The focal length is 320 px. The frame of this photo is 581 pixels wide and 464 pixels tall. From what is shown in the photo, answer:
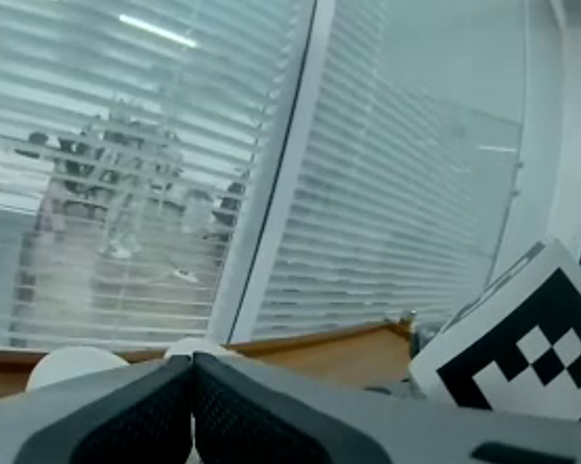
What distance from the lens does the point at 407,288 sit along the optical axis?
31.04 inches

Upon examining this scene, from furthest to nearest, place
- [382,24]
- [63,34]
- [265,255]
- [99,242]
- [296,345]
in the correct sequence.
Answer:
[382,24], [265,255], [296,345], [99,242], [63,34]

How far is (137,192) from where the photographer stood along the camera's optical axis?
329mm

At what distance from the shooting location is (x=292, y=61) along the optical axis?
0.414m

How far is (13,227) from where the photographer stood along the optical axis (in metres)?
0.245

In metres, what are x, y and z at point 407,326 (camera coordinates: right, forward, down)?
(0.212, 0.580, 0.166)

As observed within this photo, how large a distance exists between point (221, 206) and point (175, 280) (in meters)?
0.115

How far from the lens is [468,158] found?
0.843m

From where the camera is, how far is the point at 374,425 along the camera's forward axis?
0.265 feet

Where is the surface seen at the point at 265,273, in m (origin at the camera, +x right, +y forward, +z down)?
(-0.034, 0.456, 0.060)

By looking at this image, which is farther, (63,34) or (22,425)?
(63,34)

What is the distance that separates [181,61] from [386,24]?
40.8cm

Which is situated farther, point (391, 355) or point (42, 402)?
point (391, 355)

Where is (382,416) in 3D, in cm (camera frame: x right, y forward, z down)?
(2.7, 8.3, 4.9)

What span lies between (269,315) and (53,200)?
0.364 metres

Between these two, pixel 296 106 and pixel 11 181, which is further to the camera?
pixel 296 106

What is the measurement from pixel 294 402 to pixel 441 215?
2.683 ft

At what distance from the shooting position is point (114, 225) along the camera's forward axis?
1.050 ft

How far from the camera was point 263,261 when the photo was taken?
44.9cm

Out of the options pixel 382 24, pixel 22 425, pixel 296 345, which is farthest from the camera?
pixel 382 24

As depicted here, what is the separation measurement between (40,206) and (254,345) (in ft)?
0.937

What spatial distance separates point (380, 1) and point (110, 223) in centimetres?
58.3

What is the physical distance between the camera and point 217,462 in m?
0.088
